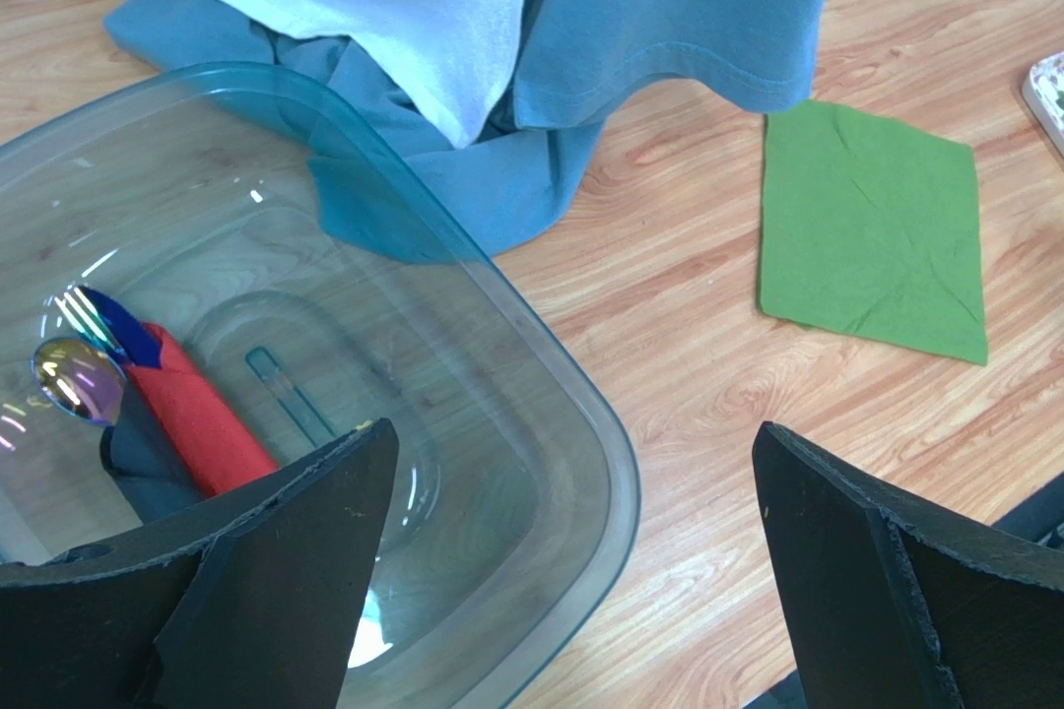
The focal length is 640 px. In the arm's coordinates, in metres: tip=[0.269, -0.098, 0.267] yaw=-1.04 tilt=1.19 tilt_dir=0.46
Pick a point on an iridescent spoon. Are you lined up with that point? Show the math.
Iridescent spoon: pixel (79, 378)
Where the gripper would land, going straight down: (499, 517)
Offset right in the image ≈ -0.230 m
Offset up in the image ≈ 0.066 m
Image right, in the arm's axes = (cos(yaw), sin(yaw)) = (cos(-1.04), sin(-1.04)) = (0.506, -0.862)
Image up, in the arm's axes = (-sin(yaw), cos(yaw)) = (0.862, 0.506)
Move = offset right × image right + offset up × image up = -0.230 × (0.506, -0.862) + 0.066 × (0.862, 0.506) = (-0.059, 0.232) m
Target = tip + move = (0.269, -0.098) + (-0.059, 0.232) = (0.210, 0.134) m
Length of the move = √((-0.059)² + 0.232²) = 0.239 m
Lined up (within 0.02 m)? 0.239 ≥ 0.02, so no
